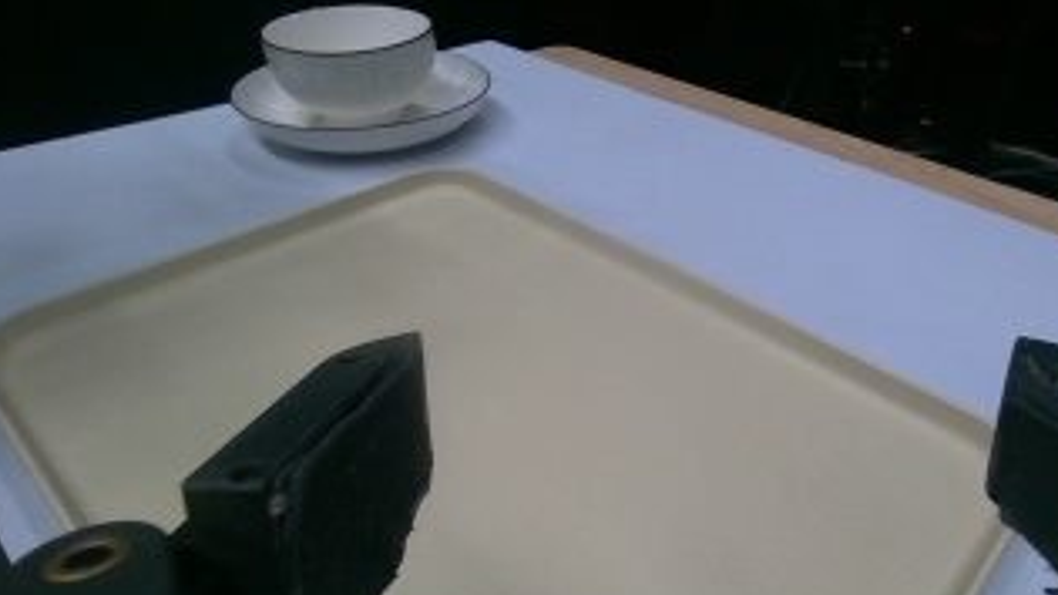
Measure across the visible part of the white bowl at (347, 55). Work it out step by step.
Real size ≈ 10.4 cm
Opposite edges: (271, 67), (435, 55)
Size in the image = √((435 − 271)² + (67 − 55)²) = 164 px
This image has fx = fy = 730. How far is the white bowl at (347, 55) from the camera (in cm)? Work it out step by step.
Depth = focal length × real size ÷ size in the image = 730 × 10.4 ÷ 164 = 46.3 cm
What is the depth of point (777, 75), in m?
1.81
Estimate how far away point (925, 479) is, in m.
0.28
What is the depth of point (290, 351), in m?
0.33
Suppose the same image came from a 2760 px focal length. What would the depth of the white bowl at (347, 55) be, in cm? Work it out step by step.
Depth = focal length × real size ÷ size in the image = 2760 × 10.4 ÷ 164 = 175.0 cm
